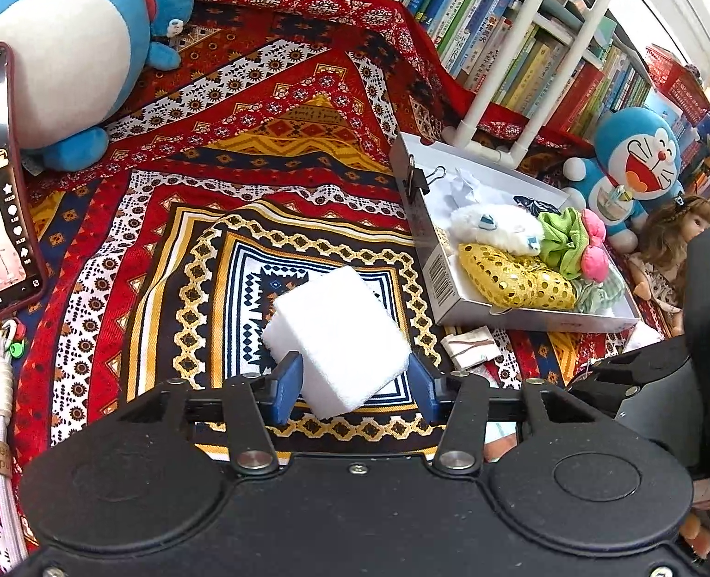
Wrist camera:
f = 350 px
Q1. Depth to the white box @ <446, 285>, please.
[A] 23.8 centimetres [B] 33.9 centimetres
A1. A

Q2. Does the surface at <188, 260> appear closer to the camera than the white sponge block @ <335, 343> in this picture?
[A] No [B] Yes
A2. A

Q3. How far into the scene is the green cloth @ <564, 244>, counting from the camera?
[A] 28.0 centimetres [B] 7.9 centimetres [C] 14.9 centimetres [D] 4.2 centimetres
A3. A

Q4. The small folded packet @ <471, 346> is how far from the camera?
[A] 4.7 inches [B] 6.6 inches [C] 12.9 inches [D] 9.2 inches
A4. D

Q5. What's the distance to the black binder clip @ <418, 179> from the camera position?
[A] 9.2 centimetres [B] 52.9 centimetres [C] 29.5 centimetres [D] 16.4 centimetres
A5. C

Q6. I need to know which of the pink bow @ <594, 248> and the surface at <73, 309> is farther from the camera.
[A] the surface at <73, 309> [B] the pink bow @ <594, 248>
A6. B

